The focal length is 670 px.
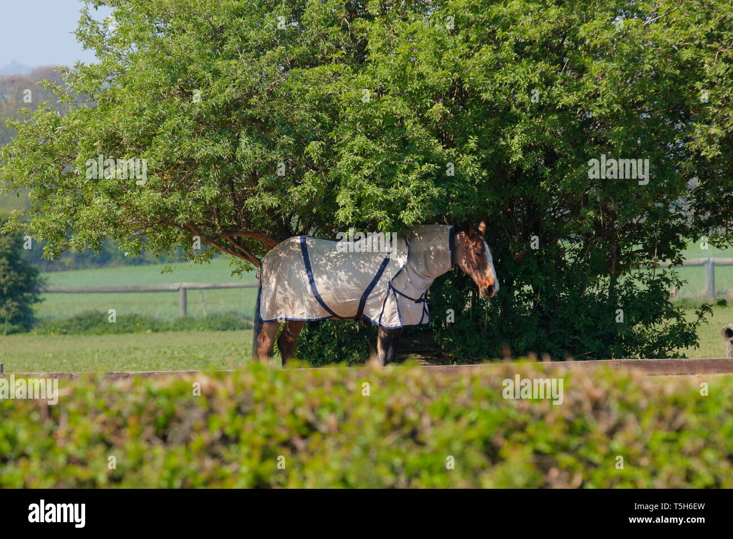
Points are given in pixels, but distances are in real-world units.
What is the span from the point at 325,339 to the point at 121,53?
5623mm

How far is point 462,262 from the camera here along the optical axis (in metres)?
8.75

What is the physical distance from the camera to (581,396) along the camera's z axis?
13.4 feet

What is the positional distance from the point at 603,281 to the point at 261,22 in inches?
259

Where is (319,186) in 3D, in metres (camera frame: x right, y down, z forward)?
(-0.61, -1.08, 8.71)

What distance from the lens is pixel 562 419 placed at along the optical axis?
157 inches

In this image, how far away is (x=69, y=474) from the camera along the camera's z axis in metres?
3.83

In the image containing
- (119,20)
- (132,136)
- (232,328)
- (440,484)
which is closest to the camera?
(440,484)

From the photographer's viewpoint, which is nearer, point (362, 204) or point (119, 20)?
point (362, 204)

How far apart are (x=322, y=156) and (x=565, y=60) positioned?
3621 millimetres

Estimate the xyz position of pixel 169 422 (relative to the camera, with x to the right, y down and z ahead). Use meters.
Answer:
(-1.19, 0.93, 4.05)

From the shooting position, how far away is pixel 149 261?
6444cm

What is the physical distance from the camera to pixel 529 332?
10.4 metres

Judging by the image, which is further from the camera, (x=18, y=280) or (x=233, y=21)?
(x=18, y=280)

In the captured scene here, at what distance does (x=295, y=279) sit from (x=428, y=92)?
120 inches

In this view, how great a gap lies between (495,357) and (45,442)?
776cm

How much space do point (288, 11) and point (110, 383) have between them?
6.74m

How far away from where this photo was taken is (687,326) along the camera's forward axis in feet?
35.2

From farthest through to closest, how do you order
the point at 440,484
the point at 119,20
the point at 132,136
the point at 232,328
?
the point at 232,328 → the point at 119,20 → the point at 132,136 → the point at 440,484

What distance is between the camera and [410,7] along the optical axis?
32.6 ft

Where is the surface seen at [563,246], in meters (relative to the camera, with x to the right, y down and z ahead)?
(3.19, -0.38, 10.82)

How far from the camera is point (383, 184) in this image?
8508 millimetres
